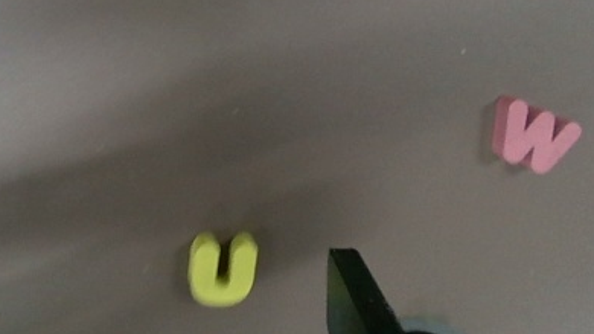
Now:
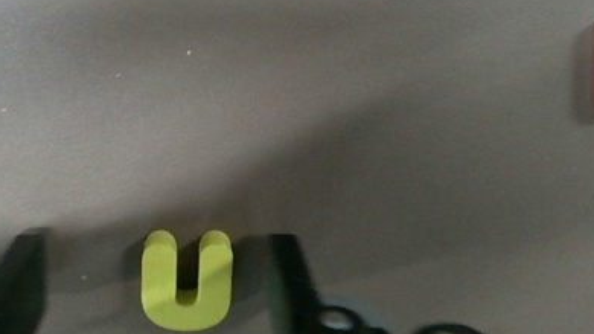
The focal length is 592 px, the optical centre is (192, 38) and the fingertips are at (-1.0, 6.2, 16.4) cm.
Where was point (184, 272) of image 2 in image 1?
[221, 264]
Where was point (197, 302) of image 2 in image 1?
[229, 286]
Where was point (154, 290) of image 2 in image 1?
[200, 276]
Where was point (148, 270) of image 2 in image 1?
[196, 261]
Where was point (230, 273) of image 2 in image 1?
[254, 265]
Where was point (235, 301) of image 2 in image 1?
[254, 285]
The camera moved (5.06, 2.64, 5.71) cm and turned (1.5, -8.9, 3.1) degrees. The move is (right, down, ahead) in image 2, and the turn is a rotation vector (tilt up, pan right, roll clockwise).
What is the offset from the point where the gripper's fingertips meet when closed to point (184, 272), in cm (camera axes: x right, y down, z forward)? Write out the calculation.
Match in image 1: (221, 264)
Lens distortion: small
Corrected for the turn = (221, 264) rotated by (-1.5, 8.9, -3.1) degrees = (329, 283)
Parallax in x = 329 - 184 = 145 px
Pixels from centre = 329 - 192 = 137 px
Depth = (focal length · move right - pixels from centre · move ahead) / parallax = (592 · 5.06 - 137 · 5.71) / 145 = (2995.52 - 782.27) / 145 = 2213.25 / 145 = 15.3 cm
Right of the camera = (x - centre x) · depth / focal length = (184 - 192) · 15.3 / 592 = -0.2 cm
Down from the camera = (y - centre y) · depth / focal length = (272 - 38) · 15.3 / 592 = 6.0 cm
From the fingertips = (right, down, depth) - fingertips = (-0.2, 6.0, 15.3) - (-1.0, 6.2, 16.4) = (0.8, -0.2, -1.1) cm
Between the fingers? yes
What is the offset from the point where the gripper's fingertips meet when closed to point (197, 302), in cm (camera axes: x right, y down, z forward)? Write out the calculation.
Match in image 1: (229, 286)
Lens distortion: small
Corrected for the turn = (229, 286) rotated by (-1.5, 8.9, -3.1) degrees = (338, 306)
Parallax in x = 338 - 197 = 141 px
Pixels from centre = 338 - 192 = 146 px
Depth = (focal length · move right - pixels from centre · move ahead) / parallax = (592 · 5.06 - 146 · 5.71) / 141 = (2995.52 - 833.66) / 141 = 2161.86 / 141 = 15.3 cm
Right of the camera = (x - centre x) · depth / focal length = (197 - 192) · 15.3 / 592 = 0.1 cm
Down from the camera = (y - centre y) · depth / focal length = (302 - 38) · 15.3 / 592 = 6.8 cm
From the fingertips = (right, down, depth) - fingertips = (0.1, 6.8, 15.3) - (-1.0, 6.2, 16.4) = (1.1, 0.6, -1.1) cm
Between the fingers? yes
